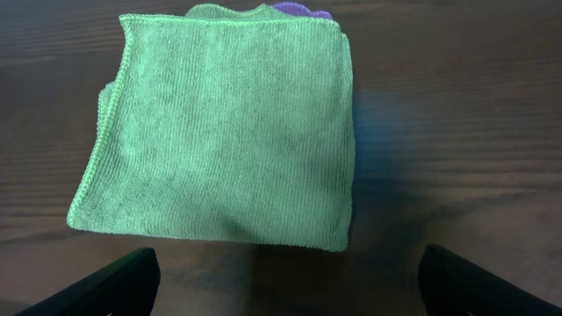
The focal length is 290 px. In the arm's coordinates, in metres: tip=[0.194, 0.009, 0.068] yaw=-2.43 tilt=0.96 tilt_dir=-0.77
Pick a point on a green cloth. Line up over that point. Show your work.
Green cloth: at (223, 157)
Spot straight below the gripper: (298, 282)
Gap right in the image ≈ -0.037 m
Gap up in the image ≈ 0.060 m
Image right, in the arm's axes = (cos(yaw), sin(yaw)) = (cos(-2.43), sin(-2.43)) = (-0.757, -0.653)
Image up, in the arm's axes = (-sin(yaw), cos(yaw)) = (0.653, -0.757)
Move = gap right · image right + gap up · image up = -0.037 · (-0.757, -0.653) + 0.060 · (0.653, -0.757) = (0.067, -0.021) m
Target = tip + move = (0.194, 0.009) + (0.067, -0.021) = (0.261, -0.012) m
Length of the move = √(0.067² + (-0.021)²) = 0.070 m
Lined up before the move (within 0.02 m)? 0.070 ≥ 0.02, so no
